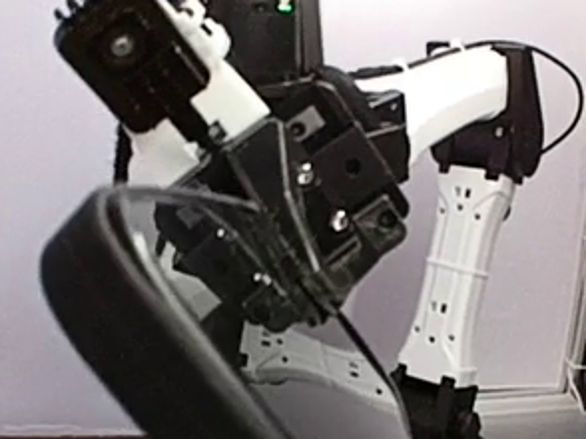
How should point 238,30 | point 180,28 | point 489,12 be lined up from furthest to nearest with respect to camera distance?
1. point 489,12
2. point 238,30
3. point 180,28

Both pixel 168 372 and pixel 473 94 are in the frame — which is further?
pixel 473 94

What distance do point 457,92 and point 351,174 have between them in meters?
0.245

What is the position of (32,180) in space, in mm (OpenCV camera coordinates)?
(-306, -52, 755)

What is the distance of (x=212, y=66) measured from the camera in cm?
23.8

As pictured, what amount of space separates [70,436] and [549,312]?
0.623m

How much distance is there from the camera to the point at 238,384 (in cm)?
7.0

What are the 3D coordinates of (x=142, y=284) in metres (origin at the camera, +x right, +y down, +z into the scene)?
(-0.016, 0.007, 0.071)

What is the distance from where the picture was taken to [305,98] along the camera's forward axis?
260 mm

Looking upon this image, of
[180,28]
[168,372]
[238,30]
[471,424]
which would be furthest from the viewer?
[471,424]

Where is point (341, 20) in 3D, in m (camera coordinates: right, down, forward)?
(0.050, -0.218, 0.715)

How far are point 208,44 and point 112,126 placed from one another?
1.740 feet

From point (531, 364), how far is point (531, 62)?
46.3 centimetres

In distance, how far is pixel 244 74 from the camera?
0.312 metres

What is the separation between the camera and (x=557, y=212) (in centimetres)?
77.4

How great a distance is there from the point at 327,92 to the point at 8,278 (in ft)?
2.138

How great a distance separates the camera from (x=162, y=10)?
0.695 feet

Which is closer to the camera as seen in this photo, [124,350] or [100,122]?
[124,350]

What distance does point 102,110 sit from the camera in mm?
735

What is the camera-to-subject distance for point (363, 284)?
0.784 meters

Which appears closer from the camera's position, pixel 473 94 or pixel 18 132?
pixel 473 94

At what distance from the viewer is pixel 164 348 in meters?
0.069

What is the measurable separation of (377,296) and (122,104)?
595 millimetres
